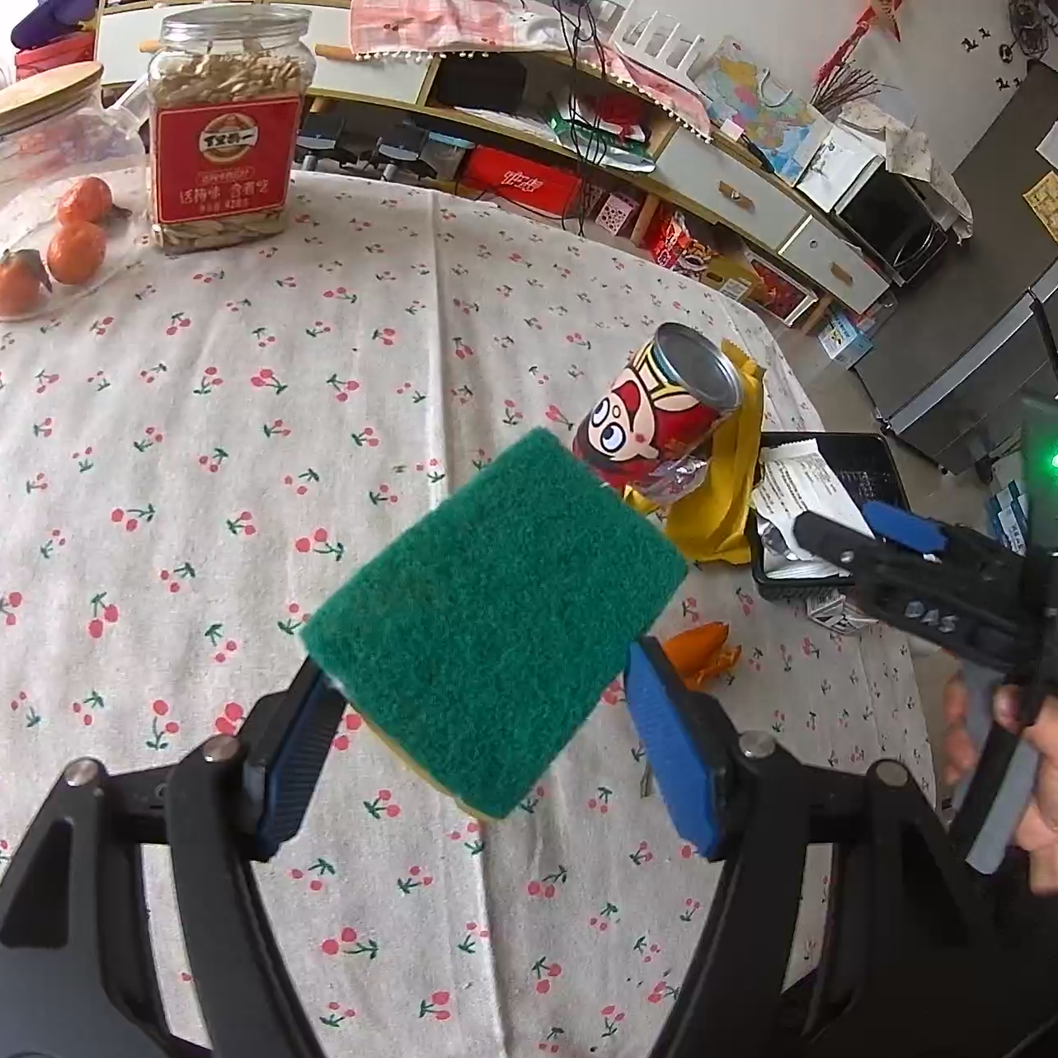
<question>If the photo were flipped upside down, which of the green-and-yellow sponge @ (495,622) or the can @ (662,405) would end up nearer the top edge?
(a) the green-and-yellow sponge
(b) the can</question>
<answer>a</answer>
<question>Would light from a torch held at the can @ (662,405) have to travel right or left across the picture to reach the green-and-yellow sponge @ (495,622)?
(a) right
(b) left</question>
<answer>b</answer>
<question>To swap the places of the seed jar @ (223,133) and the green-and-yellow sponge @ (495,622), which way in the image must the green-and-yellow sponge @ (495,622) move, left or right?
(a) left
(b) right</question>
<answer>a</answer>
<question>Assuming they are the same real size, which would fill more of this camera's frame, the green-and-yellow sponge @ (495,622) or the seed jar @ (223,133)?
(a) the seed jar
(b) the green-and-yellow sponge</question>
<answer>b</answer>
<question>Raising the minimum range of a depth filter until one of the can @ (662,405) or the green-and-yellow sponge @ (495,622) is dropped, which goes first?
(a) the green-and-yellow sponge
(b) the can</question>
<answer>a</answer>
